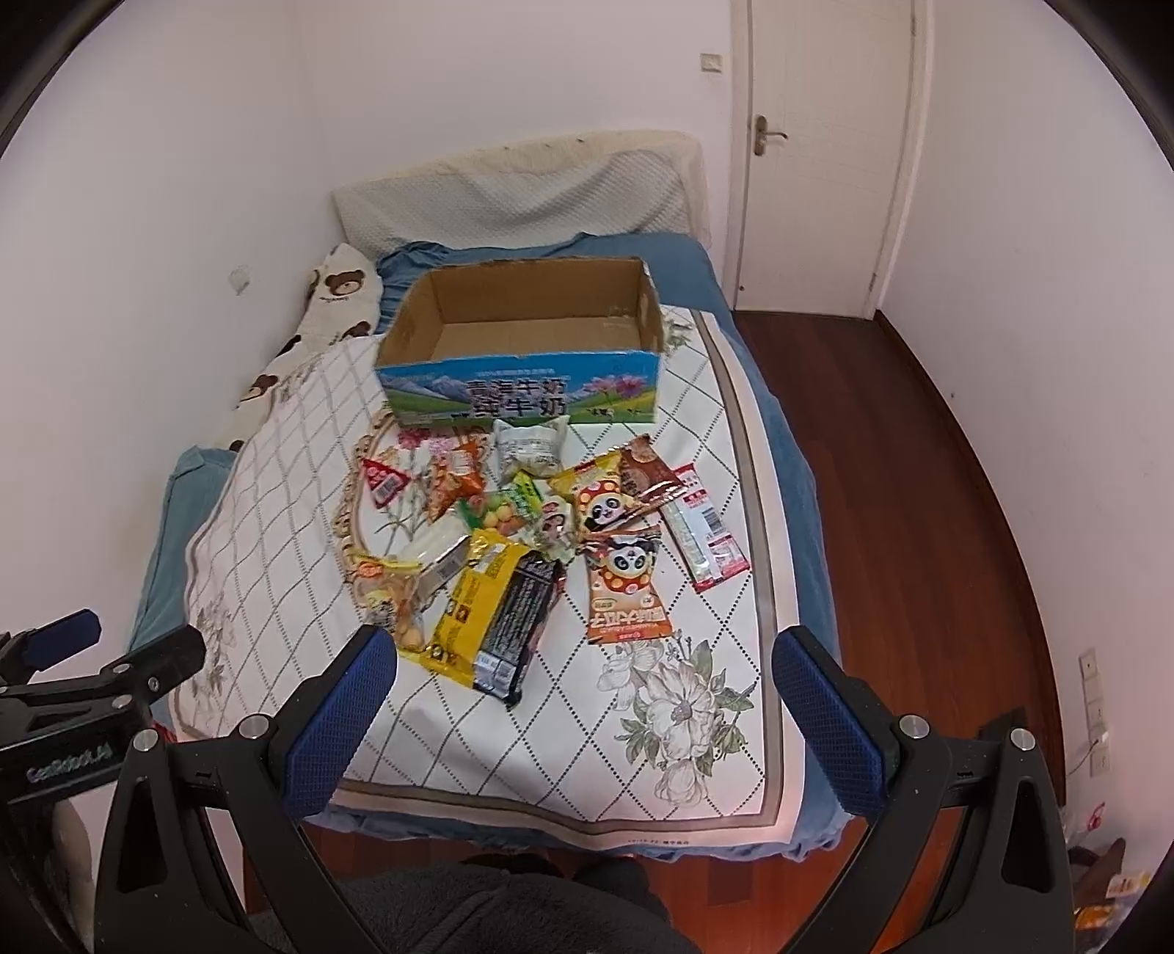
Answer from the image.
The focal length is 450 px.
Prompt: On the horizontal interval spanning the centers of the orange panda packet @ [627, 588] and the small red triangle packet @ [384, 482], which end, right or left, is the orange panda packet @ [627, 588] at?
Response: right

Prompt: Starting at the small red triangle packet @ [384, 482] in the picture, which direction, right or left, leads horizontally to the orange panda packet @ [627, 588]?
Response: right

